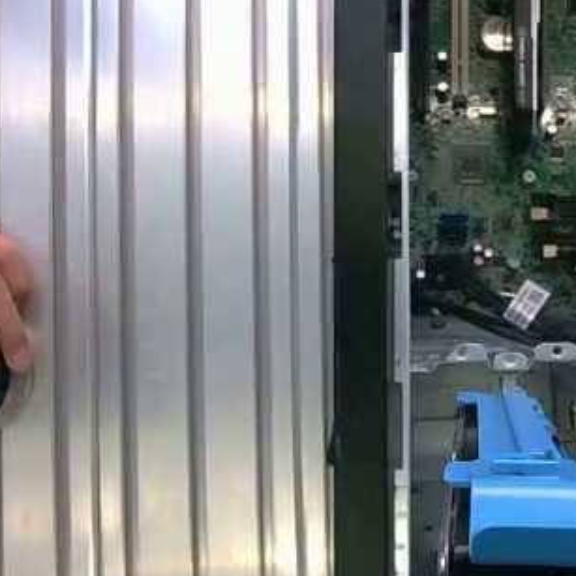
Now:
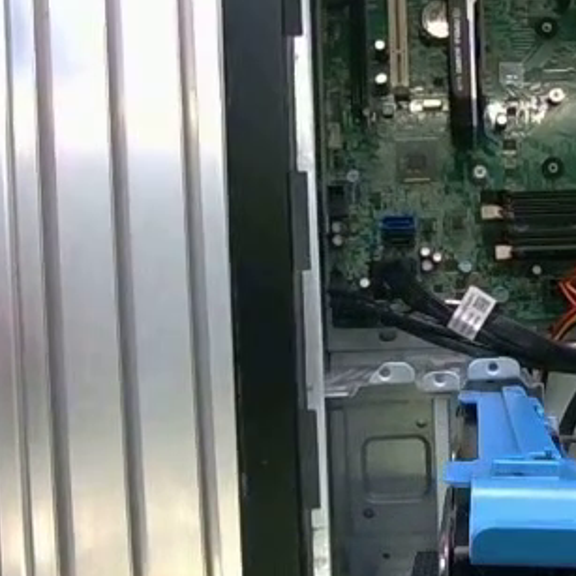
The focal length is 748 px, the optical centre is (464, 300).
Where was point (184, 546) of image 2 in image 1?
[240, 513]
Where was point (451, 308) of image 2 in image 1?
[506, 299]
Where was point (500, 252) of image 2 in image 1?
[547, 251]
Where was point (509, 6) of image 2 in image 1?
[561, 24]
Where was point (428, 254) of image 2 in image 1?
[480, 250]
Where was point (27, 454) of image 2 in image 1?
[97, 422]
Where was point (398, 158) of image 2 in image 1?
[454, 160]
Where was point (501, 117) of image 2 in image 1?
[551, 126]
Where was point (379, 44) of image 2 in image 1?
[442, 54]
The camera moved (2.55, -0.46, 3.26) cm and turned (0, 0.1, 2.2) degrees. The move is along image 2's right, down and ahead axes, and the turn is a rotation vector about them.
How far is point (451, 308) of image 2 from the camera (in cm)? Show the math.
In image 1: (506, 299)
Lens distortion: small
Corrected for the turn = (506, 299) rotated by (0, -0.1, -2.2) degrees = (505, 297)
Shift in x = 505 - 451 = 54 px
Pixels from centre = 505 - 464 = 41 px
Depth = (focal length * move right - pixels from centre * move ahead) / shift = (748 * 2.55 - 41 * 3.26) / 54 = (1907.4 - 133.66) / 54 = 1773.74 / 54 = 32.8 cm
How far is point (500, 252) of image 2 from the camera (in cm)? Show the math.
In image 1: (547, 251)
Lens distortion: small
Corrected for the turn = (547, 251) rotated by (0, -0.1, -2.2) degrees = (544, 248)
Shift in x = 544 - 500 = 44 px
Pixels from centre = 544 - 464 = 80 px
Depth = (focal length * move right - pixels from centre * move ahead) / shift = (748 * 2.55 - 80 * 3.26) / 44 = (1907.4 - 260.8) / 44 = 1646.6 / 44 = 37.4 cm
